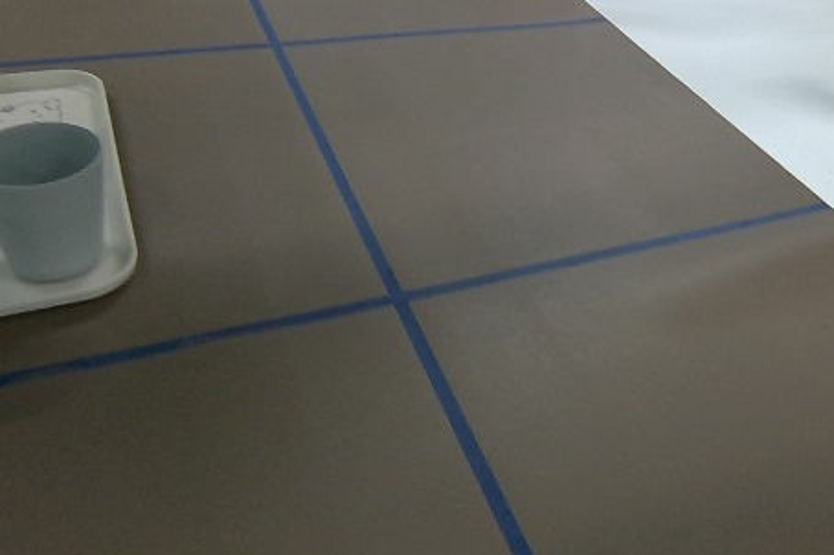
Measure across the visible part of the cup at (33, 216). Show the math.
True size ≈ 10.1 cm
Endpoints: (33, 124), (33, 280)
Apparent size = 280 - 124 = 156 px
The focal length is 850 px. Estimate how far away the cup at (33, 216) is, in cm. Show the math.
Distance from the camera = focal length · true size / apparent size = 850 · 10.1 / 156 = 55.0 cm
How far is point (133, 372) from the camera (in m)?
0.505
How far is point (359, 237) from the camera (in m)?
0.636
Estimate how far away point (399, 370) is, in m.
0.532
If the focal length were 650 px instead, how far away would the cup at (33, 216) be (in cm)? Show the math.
Distance from the camera = focal length · true size / apparent size = 650 · 10.1 / 156 = 42.1 cm
